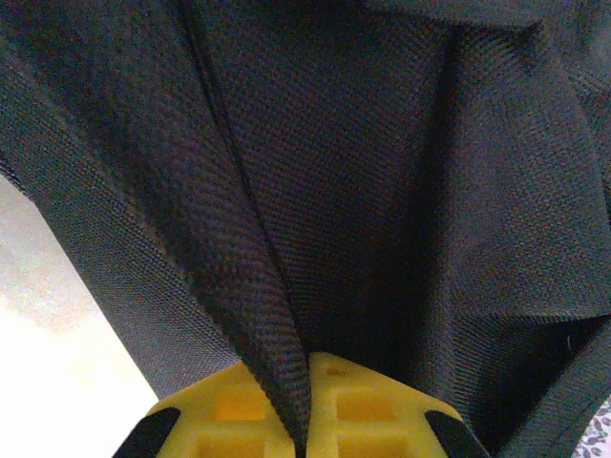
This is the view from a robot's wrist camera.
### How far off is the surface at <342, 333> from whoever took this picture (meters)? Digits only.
0.101

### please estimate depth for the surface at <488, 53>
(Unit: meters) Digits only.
0.088

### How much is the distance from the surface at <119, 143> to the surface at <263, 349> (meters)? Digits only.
0.037

